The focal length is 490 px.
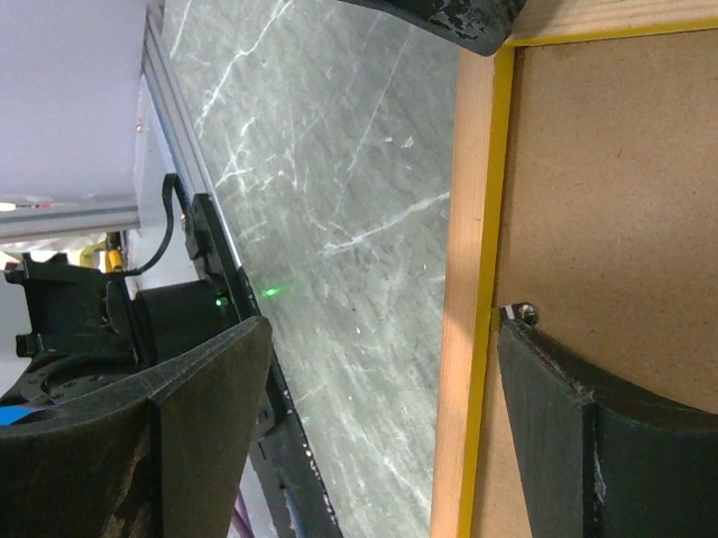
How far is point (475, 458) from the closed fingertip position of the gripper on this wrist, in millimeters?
63

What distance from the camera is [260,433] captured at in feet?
1.23

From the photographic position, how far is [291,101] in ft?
0.89

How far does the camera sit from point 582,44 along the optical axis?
11.4 cm

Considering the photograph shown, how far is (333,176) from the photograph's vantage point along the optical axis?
0.25m

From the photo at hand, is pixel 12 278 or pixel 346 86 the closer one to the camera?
pixel 346 86

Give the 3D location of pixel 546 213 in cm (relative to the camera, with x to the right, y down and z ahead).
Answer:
(5.3, -1.6, 13.2)

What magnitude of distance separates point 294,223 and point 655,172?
21.5 centimetres

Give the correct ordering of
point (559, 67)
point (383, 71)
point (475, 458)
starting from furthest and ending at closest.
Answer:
point (383, 71) → point (475, 458) → point (559, 67)

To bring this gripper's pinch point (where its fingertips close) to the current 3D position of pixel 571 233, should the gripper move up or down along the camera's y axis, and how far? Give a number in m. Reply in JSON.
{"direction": "up", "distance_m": 0.028}

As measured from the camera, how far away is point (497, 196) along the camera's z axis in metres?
0.14

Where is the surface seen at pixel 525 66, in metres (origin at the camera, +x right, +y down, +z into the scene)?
(0.046, -0.056, 0.129)

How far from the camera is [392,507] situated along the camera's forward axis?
0.25 m

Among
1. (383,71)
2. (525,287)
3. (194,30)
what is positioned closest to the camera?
(525,287)

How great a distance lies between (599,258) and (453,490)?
0.10 meters

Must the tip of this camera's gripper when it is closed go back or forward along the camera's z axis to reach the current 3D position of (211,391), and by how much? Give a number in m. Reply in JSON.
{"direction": "back", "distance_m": 0.042}

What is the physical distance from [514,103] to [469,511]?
146mm

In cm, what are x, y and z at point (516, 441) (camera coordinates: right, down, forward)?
(4.1, 4.5, 12.4)

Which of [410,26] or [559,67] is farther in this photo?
[410,26]

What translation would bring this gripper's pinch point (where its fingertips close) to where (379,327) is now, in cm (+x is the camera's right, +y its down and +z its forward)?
(0.2, 1.0, 8.4)

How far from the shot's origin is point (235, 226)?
38.0 cm

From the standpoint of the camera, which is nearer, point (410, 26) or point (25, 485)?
point (25, 485)

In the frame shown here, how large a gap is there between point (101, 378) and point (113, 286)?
0.210ft

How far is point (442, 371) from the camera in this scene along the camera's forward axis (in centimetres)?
17.0

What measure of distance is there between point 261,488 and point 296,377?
14.2cm

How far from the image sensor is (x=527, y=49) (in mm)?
128

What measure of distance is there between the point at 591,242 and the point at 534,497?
0.06 meters
